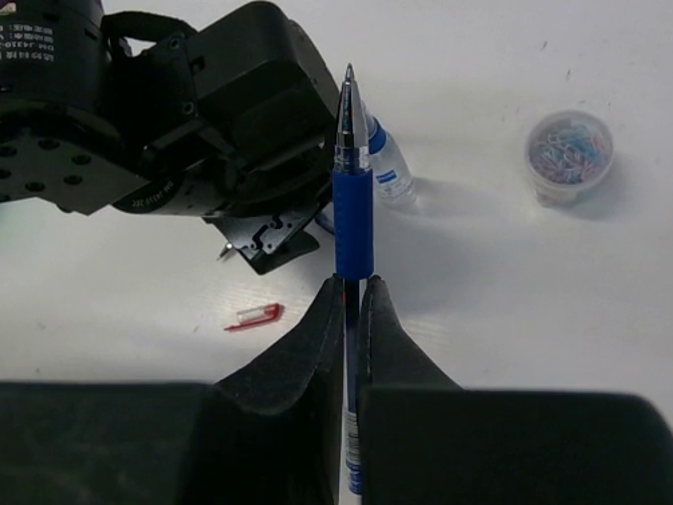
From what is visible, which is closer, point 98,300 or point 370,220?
point 370,220

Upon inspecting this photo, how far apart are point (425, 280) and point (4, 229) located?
444 mm

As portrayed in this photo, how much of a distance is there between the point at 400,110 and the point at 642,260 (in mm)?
231

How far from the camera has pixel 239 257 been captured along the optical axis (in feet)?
1.527

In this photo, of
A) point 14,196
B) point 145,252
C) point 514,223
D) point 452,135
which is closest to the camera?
point 14,196

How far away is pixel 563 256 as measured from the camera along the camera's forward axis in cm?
37.8

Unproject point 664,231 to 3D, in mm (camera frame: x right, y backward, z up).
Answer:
(236, -360, 15)

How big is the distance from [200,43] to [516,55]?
0.311 m

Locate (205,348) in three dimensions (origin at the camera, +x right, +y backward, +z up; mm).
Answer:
(-108, -450, -80)

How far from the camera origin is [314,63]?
0.763 feet

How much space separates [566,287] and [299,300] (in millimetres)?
207

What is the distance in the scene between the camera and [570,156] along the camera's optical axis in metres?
0.355

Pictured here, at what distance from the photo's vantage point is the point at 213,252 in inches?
18.71

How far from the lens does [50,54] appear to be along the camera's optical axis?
187 millimetres

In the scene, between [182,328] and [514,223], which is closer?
[514,223]

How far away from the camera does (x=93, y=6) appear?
0.706 ft

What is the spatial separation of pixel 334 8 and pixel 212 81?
1.142 ft

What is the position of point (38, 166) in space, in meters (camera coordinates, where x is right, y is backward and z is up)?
(-0.110, -0.200, 0.032)

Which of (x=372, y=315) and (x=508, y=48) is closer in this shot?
(x=372, y=315)

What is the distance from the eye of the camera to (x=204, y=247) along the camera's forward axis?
48.0 cm

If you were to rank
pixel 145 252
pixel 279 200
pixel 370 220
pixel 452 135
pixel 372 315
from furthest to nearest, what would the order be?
1. pixel 145 252
2. pixel 452 135
3. pixel 279 200
4. pixel 370 220
5. pixel 372 315

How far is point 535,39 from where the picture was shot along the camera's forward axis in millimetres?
436

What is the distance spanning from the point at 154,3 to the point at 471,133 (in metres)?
0.408
